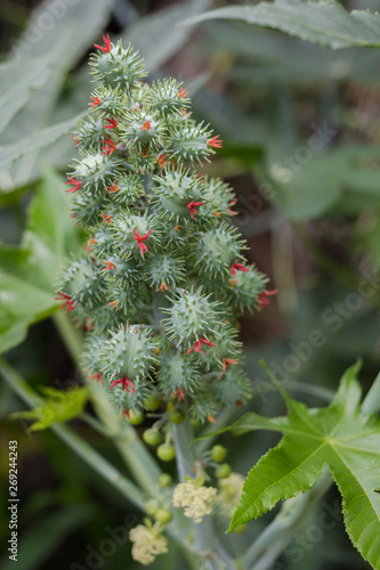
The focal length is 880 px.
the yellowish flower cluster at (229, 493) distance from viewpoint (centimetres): 42
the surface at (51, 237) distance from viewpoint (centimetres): 52
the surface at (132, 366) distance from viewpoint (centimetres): 35
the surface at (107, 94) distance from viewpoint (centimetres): 36
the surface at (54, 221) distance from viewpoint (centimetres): 52
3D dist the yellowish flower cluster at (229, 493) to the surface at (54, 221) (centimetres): 20
